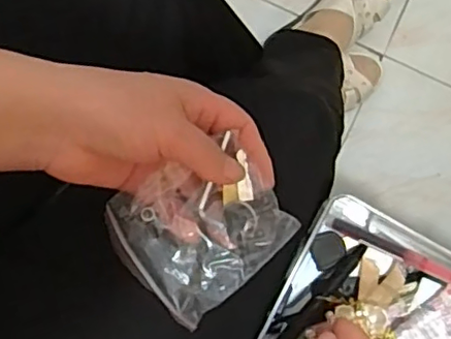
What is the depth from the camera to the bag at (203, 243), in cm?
35.0
